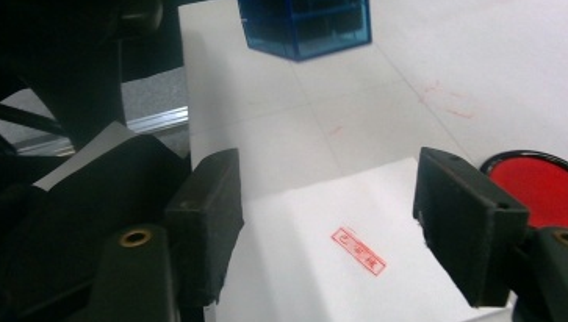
Taking depth into account, what's the distance between the small red imprint at (357, 249) and the point at (21, 67), in metres? 0.330 metres.
From where this photo was taken, how far away is the small red imprint at (357, 249), in metres? 0.207 metres.
If you stretched a string from the point at (140, 125) straight to the point at (499, 64), how long would it be, in metres? 1.284 metres.
Check: the point at (499, 64) nearer than 0.2 metres to camera? No.
is the point at (493, 211) further away than 0.1 metres from cam No.
Next: the point at (121, 144) or the point at (72, 197), which is closer to the camera? The point at (72, 197).
